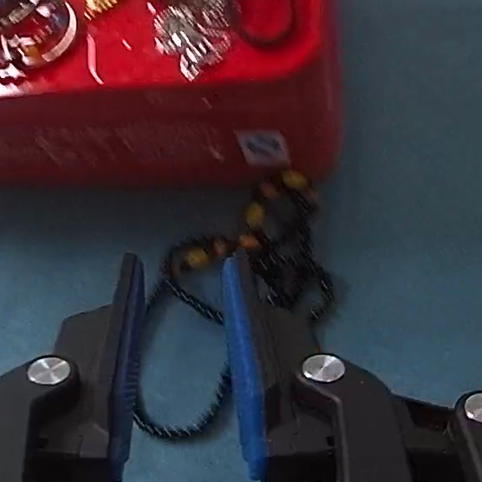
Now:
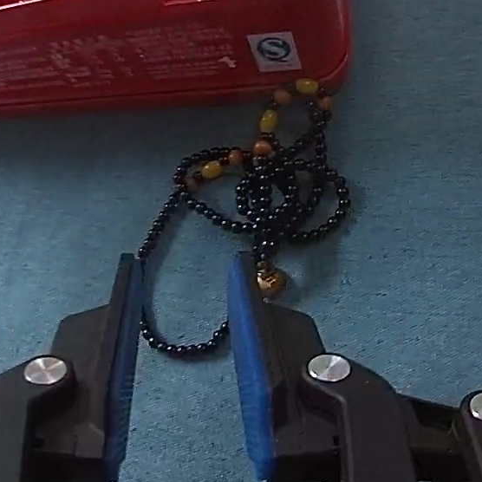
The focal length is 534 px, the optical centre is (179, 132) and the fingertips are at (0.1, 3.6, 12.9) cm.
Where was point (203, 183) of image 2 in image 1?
[189, 272]
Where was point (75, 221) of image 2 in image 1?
[62, 300]
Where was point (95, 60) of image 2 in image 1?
[80, 143]
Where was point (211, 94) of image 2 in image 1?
[197, 181]
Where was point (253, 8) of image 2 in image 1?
[243, 108]
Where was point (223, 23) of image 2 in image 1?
[211, 121]
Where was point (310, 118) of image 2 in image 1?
[297, 210]
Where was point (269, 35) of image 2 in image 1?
[258, 134]
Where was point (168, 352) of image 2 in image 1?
[157, 435]
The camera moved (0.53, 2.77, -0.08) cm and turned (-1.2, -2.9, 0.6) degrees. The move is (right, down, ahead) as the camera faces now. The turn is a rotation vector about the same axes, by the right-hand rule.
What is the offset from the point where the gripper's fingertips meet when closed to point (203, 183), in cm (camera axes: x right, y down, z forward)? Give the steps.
Same point in image 1: (189, 272)
Lens distortion: small
Corrected for the turn = (189, 272) rotated by (1.2, 2.9, -0.6) degrees = (217, 260)
Parallax in y = 260 - 183 = 77 px
Pixels from centre = 260 - 132 = 128 px
Depth = (focal length * move down - pixels from centre * move ahead) / parallax = (534 * 2.77 - 128 * (-0.08)) / 77 = (1479.18 - (-10.24)) / 77 = 1489.42 / 77 = 19.3 cm
Right of the camera = (x - centre x) * depth / focal length = (203 - 179) * 19.3 / 534 = 0.9 cm
Down from the camera = (y - centre y) * depth / focal length = (183 - 132) * 19.3 / 534 = 1.8 cm
Offset = (right, down, depth) - fingertips = (0.9, 1.8, 19.3) - (0.1, 3.6, 12.9) = (0.8, -1.8, 6.4) cm
Between the fingers? no
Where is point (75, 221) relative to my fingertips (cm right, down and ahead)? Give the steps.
Same point in image 1: (62, 300)
Lens distortion: too large to triangulate
Depth ~ 20.3 cm
Right of the camera = (x - centre x) * depth / focal length = (75 - 179) * 20.3 / 534 = -4.0 cm
Down from the camera = (y - centre y) * depth / focal length = (221 - 132) * 20.3 / 534 = 3.4 cm
Offset = (right, down, depth) - fingertips = (-4.0, 3.4, 20.3) - (0.1, 3.6, 12.9) = (-4.1, -0.2, 7.4) cm
Between the fingers? no
